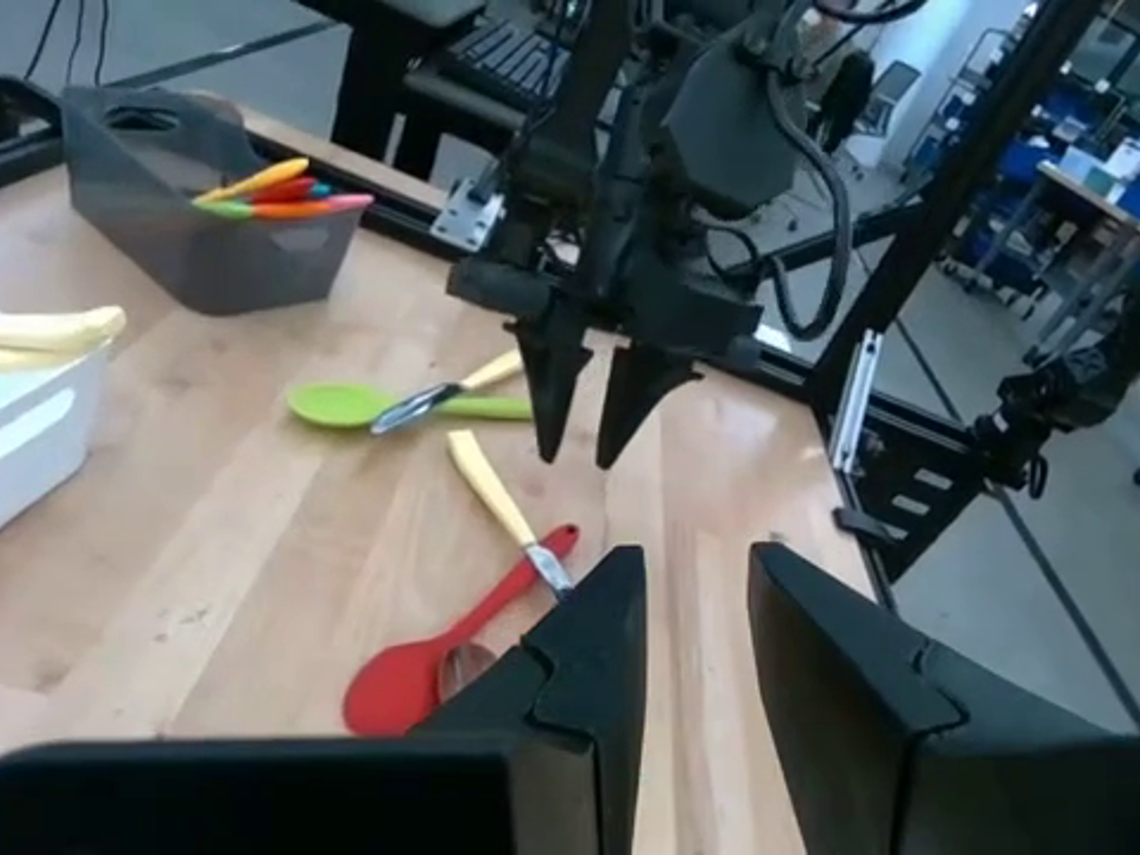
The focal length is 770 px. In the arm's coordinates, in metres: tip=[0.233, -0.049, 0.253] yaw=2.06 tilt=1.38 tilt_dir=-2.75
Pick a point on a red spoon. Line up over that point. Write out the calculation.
Red spoon: at (393, 689)
Spot straight below the gripper: below the picture
Gap right in the picture ≈ -0.015 m
Gap up in the picture ≈ 0.166 m
Picture right, in the arm's axes = (cos(yaw), sin(yaw)) = (cos(2.06), sin(2.06)) = (-0.470, 0.883)
Picture up, in the arm's axes = (-sin(yaw), cos(yaw)) = (-0.883, -0.470)
Move = gap right * picture right + gap up * picture up = -0.015 * (-0.470, 0.883) + 0.166 * (-0.883, -0.470) = (-0.140, -0.091) m
New position = tip + move = (0.233, -0.049) + (-0.140, -0.091) = (0.093, -0.140) m
Length of the move = sqrt((-0.140)^2 + (-0.091)^2) = 0.167 m
Already lined up (within 0.02 m)? 0.167 >= 0.02, so no
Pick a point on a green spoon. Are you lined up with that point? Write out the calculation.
Green spoon: at (331, 404)
Spot straight below the gripper: below the picture
Gap right in the picture ≈ -0.108 m
Gap up in the picture ≈ 0.357 m
Picture right, in the arm's axes = (cos(yaw), sin(yaw)) = (cos(2.06), sin(2.06)) = (-0.470, 0.883)
Picture up, in the arm's axes = (-sin(yaw), cos(yaw)) = (-0.883, -0.470)
Move = gap right * picture right + gap up * picture up = -0.108 * (-0.470, 0.883) + 0.357 * (-0.883, -0.470) = (-0.264, -0.263) m
New position = tip + move = (0.233, -0.049) + (-0.264, -0.263) = (-0.031, -0.312) m
Length of the move = sqrt((-0.264)^2 + (-0.263)^2) = 0.373 m
Lined up (within 0.02 m)? 0.373 >= 0.02, so no
